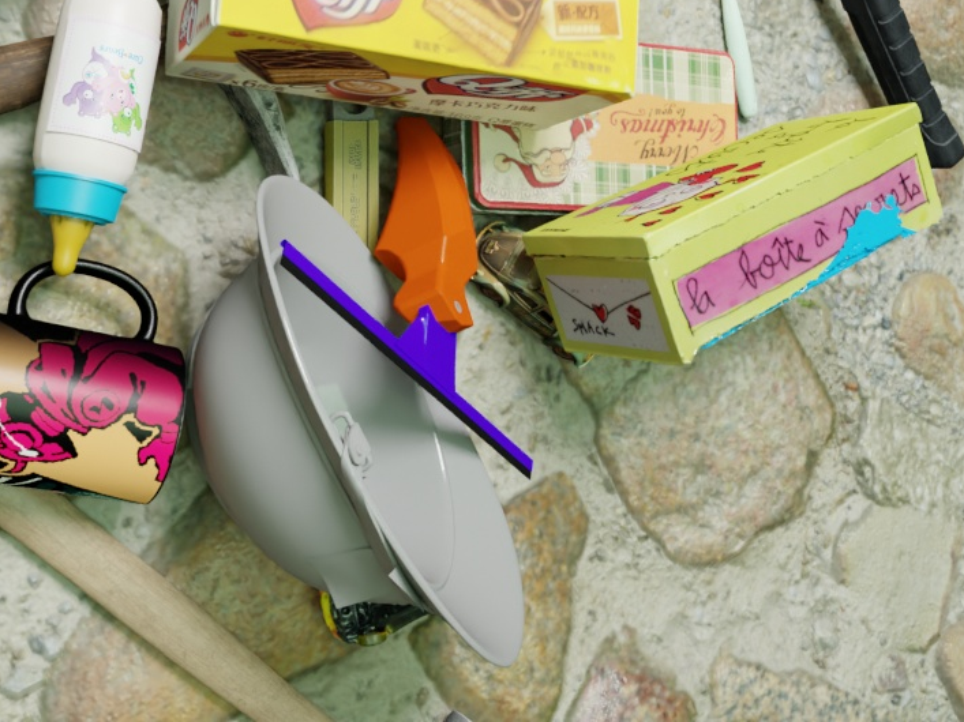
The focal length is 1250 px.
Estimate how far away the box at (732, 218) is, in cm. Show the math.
Endpoints: (554, 321), (928, 157)
True span ~ 24.1 cm
Span in pixels = sqrt((928 - 554)**2 + (321 - 157)**2) = 408 px
Depth = focal length * true span / span in pixels = 1250 * 24.1 / 408 = 73.8 cm
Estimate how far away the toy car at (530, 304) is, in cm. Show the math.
Endpoints: (497, 221), (574, 364)
True span ~ 10.1 cm
Span in pixels = sqrt((574 - 497)**2 + (364 - 221)**2) = 162 px
Depth = focal length * true span / span in pixels = 1250 * 10.1 / 162 = 77.9 cm
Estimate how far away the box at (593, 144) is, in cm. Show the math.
Endpoints: (467, 187), (733, 68)
True span ~ 18.6 cm
Span in pixels = sqrt((733 - 467)**2 + (187 - 68)**2) = 291 px
Depth = focal length * true span / span in pixels = 1250 * 18.6 / 291 = 79.9 cm
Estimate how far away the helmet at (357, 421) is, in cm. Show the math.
Endpoints: (258, 189), (512, 663)
True span ~ 27.7 cm
Span in pixels = sqrt((512 - 258)**2 + (663 - 189)**2) = 538 px
Depth = focal length * true span / span in pixels = 1250 * 27.7 / 538 = 64.4 cm
